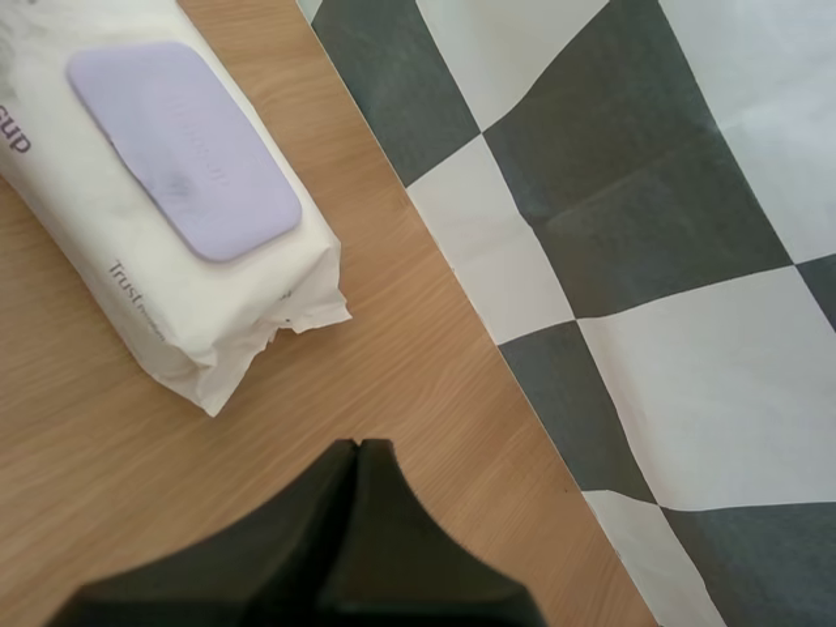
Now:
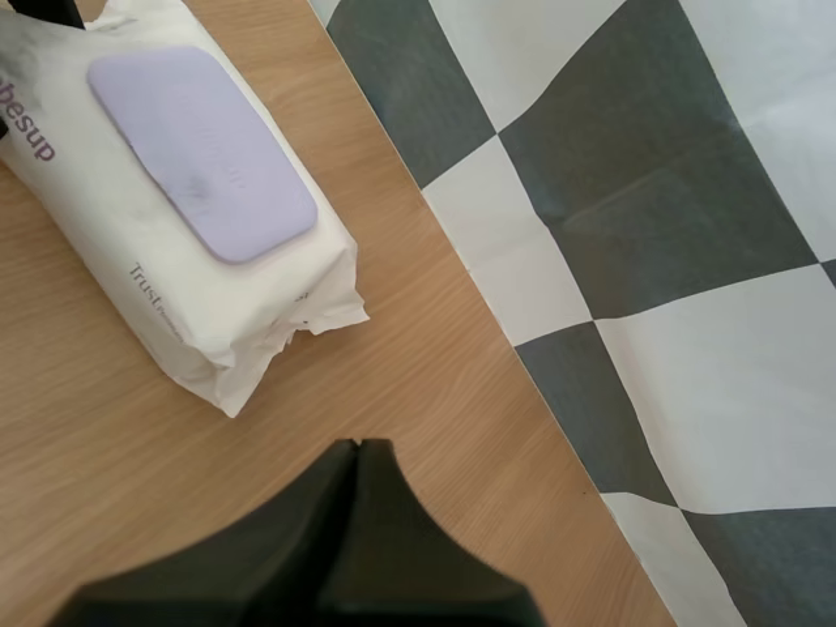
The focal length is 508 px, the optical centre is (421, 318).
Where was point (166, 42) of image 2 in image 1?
[147, 35]
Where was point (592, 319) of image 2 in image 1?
[574, 318]
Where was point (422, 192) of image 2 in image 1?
[407, 190]
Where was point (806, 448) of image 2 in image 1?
[780, 446]
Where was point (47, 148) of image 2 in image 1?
[23, 139]
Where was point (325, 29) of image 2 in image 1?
[310, 25]
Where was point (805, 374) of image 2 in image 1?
[780, 373]
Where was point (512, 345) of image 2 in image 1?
[495, 344]
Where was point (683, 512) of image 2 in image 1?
[663, 509]
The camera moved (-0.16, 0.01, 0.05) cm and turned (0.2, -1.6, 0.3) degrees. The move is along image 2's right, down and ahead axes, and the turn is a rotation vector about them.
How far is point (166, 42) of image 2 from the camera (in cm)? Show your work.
Same point in image 1: (147, 35)
Lens distortion: small
With the camera's turn undone = (147, 35) rotated by (-0.2, 1.6, -0.3) degrees = (164, 43)
Parallax in x = 164 - 166 = -2 px, too small to triangulate
Estimated depth ≈ 24.5 cm
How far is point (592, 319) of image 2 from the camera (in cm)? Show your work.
Same point in image 1: (574, 318)
Lens distortion: small
With the camera's turn undone = (574, 318) rotated by (-0.2, 1.6, -0.3) degrees = (590, 319)
Parallax in x = 590 - 592 = -2 px, too small to triangulate
Estimated depth ≈ 37.0 cm
